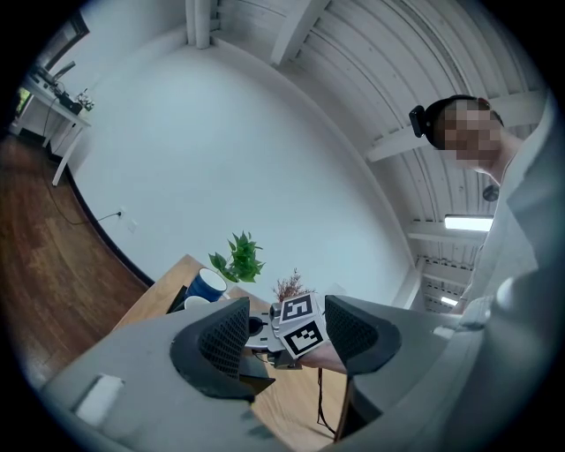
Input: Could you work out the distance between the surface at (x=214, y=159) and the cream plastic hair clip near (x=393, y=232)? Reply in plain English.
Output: This image doesn't seem to have a cream plastic hair clip in it.
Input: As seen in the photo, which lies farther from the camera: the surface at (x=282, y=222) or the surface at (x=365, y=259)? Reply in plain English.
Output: The surface at (x=365, y=259) is more distant.
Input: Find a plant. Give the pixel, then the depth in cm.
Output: (x=238, y=257), 54.1 cm
